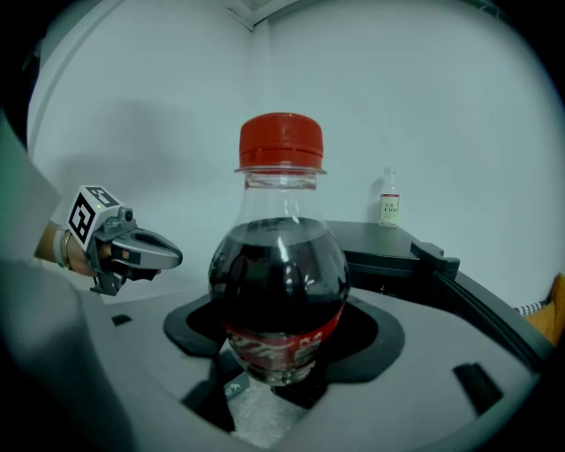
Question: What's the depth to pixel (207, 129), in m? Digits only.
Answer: 0.488

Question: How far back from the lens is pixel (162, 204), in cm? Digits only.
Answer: 39.4

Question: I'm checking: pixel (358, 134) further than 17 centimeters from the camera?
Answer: yep

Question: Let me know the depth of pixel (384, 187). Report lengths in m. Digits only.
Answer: 0.408

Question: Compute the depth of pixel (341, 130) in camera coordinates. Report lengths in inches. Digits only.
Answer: 17.9

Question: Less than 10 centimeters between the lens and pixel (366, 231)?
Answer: nope

